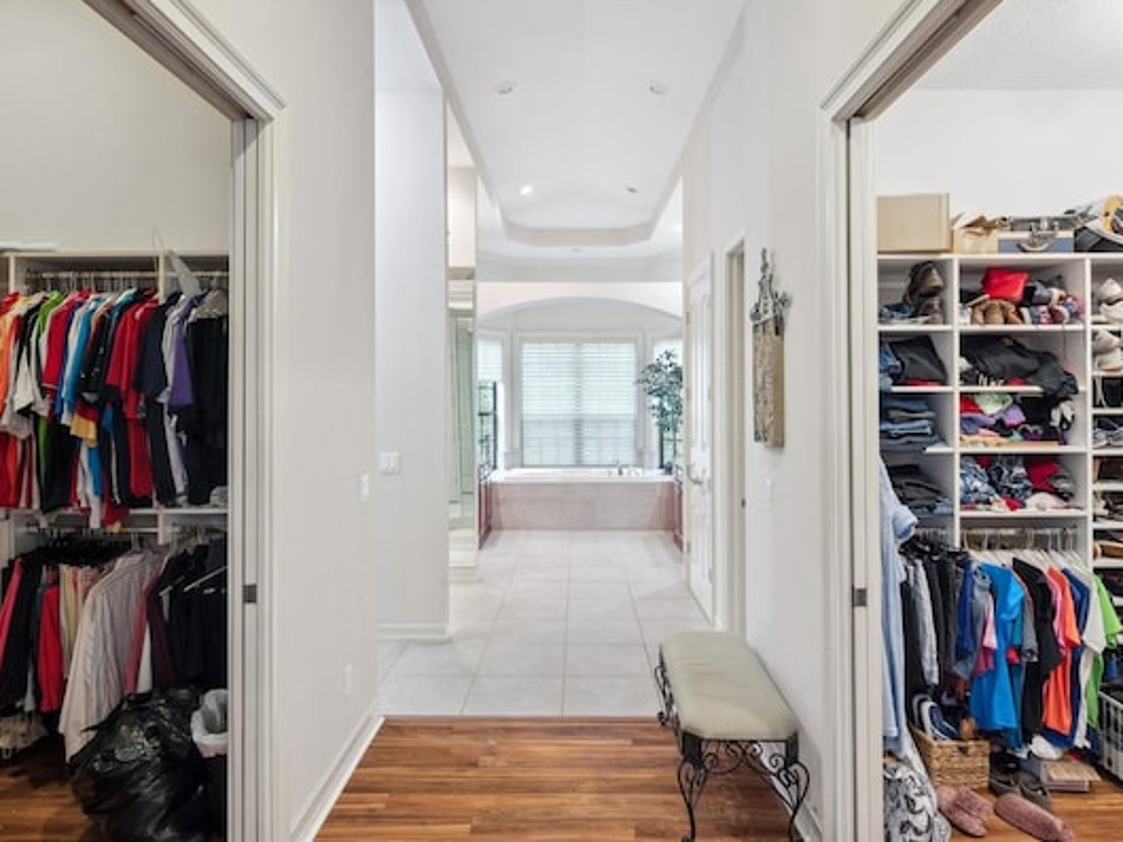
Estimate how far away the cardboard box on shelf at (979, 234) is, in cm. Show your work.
Opposite edges: (951, 234), (1000, 234)
Real span ~ 20.2 cm
Span in the image = 1000 - 951 = 49 px
Focal length ~ 670 px
Distance = focal length * real span / span in the image = 670 * 20.2 / 49 = 276.2 cm
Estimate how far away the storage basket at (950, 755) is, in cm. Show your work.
Opposite edges: (912, 738), (990, 750)
Real span ~ 30.2 cm
Span in the image = sqrt((990 - 912)**2 + (750 - 738)**2) = 79 px
Distance = focal length * real span / span in the image = 670 * 30.2 / 79 = 256.1 cm
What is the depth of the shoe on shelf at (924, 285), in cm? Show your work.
Opposite edges: (923, 261), (923, 300)
Real span ~ 16.4 cm
Span in the image = 300 - 261 = 39 px
Distance = focal length * real span / span in the image = 670 * 16.4 / 39 = 281.7 cm
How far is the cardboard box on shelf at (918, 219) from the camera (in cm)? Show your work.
Opposite edges: (876, 222), (952, 222)
Real span ~ 31.3 cm
Span in the image = 952 - 876 = 76 px
Distance = focal length * real span / span in the image = 670 * 31.3 / 76 = 275.9 cm
